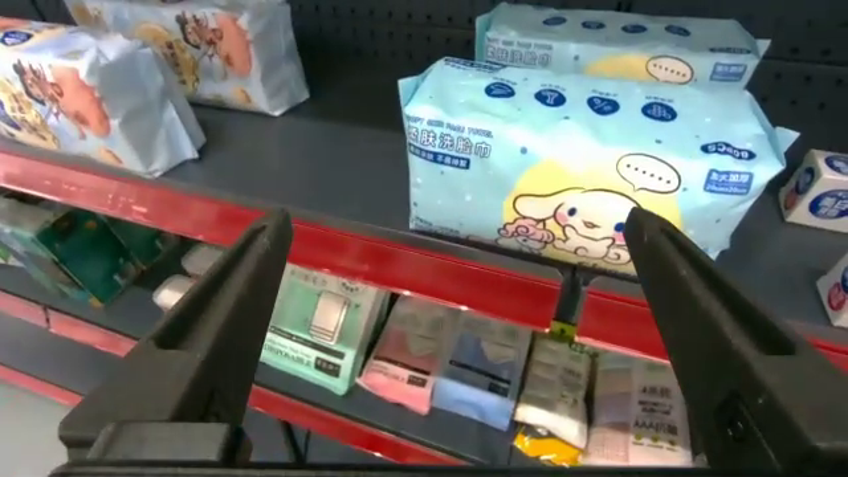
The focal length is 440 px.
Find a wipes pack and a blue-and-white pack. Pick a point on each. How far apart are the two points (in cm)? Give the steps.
Wipes pack: at (93, 101), depth ≈ 33.5 cm
Blue-and-white pack: at (546, 150), depth ≈ 24.1 cm
Difference across the image ≈ 32.3 cm
Depth difference = 33.5 - 24.1 = 9.4 cm
Distance = sqrt(difference across the image^2 + depth difference^2) = sqrt(32.3^2 + 9.4^2) = 33.6 cm
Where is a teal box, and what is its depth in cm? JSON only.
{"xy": [327, 309], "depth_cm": 67.4}
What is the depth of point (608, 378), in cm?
61.4
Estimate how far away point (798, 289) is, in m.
0.27
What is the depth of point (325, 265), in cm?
35.1
